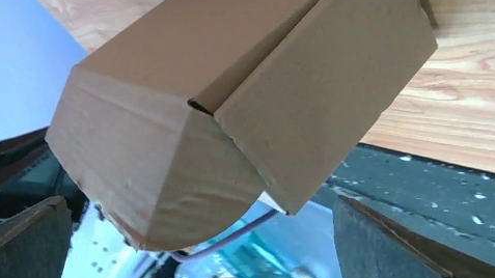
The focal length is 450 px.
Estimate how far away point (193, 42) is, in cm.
17.8
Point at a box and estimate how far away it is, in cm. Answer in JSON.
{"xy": [226, 100], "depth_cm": 13.7}
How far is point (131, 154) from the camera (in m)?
0.166
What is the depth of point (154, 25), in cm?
23.9
